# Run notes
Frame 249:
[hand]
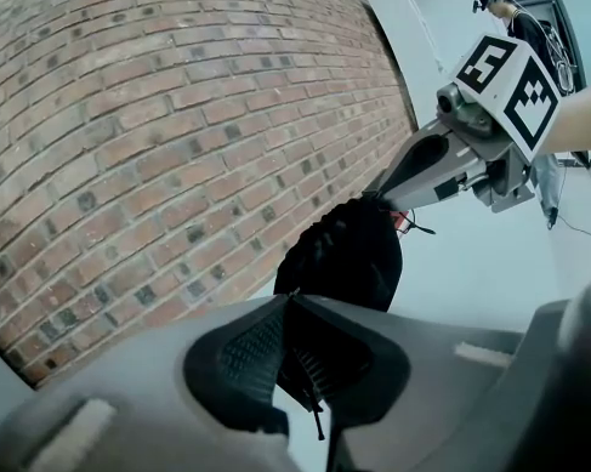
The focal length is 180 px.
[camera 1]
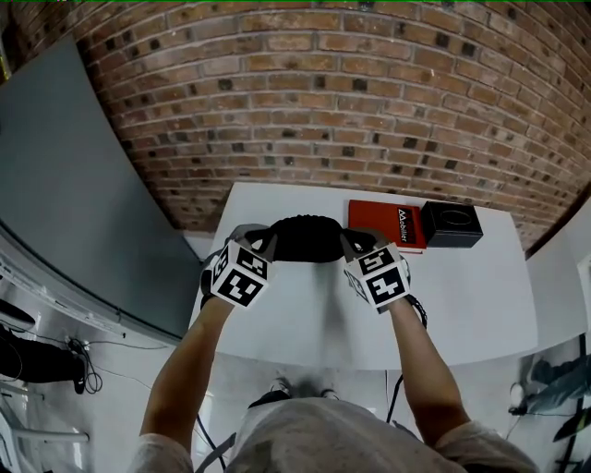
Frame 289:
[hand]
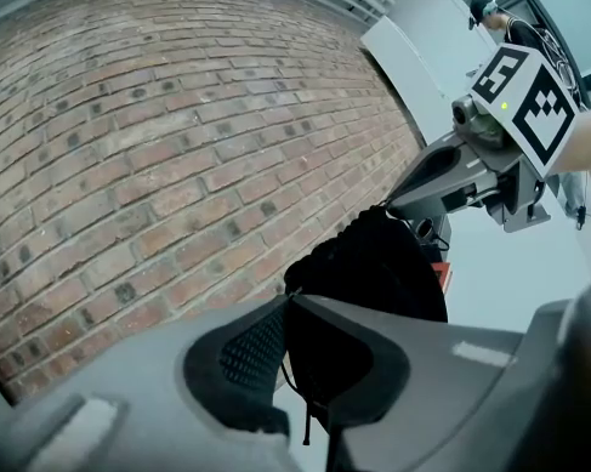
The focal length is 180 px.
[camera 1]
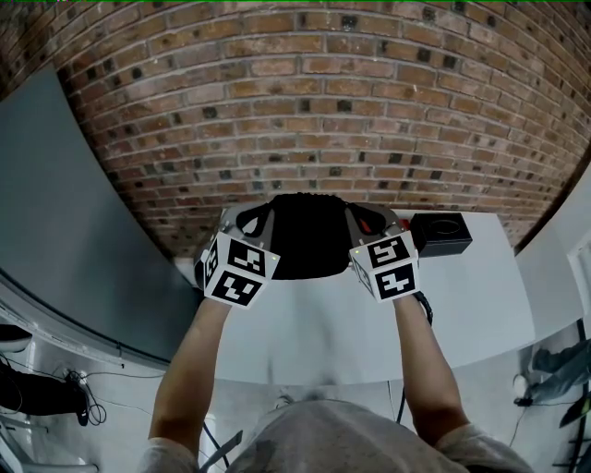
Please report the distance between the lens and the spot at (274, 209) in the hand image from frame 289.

Approx. 17.9 in.

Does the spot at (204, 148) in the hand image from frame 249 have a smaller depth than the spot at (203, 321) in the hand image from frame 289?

Nope.

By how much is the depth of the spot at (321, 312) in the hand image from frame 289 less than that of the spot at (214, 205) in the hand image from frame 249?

12.1 in.

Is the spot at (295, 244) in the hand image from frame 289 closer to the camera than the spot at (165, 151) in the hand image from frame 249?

Nope.

